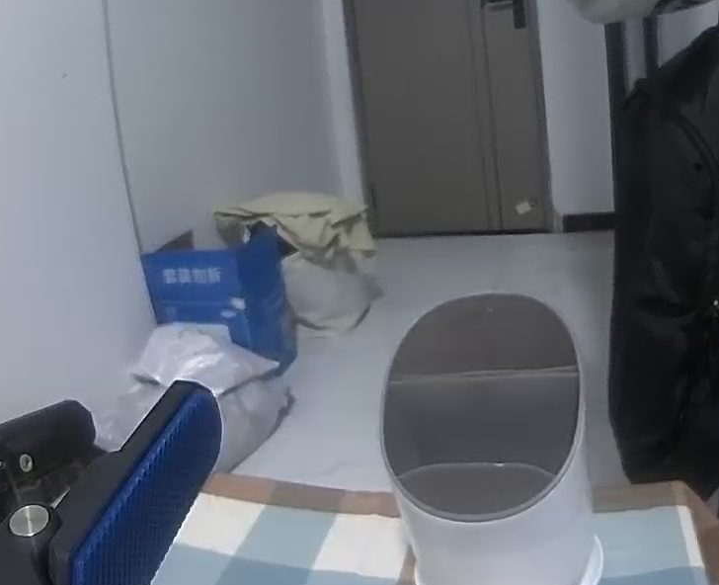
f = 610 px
Query: Between point (330, 31) and point (407, 416), which is nearer the lens?
a) point (330, 31)
b) point (407, 416)
Result: b
Query: Camera distance of point (355, 400)?
a) 77 cm
b) 144 cm
Result: b
Query: Is point (581, 393) further away from the camera than point (274, 288)?
a) No
b) Yes
Result: a
Query: How far off is point (394, 11) from whoever took this picture?
a) 525 cm
b) 240 cm
c) 1149 cm
Result: b
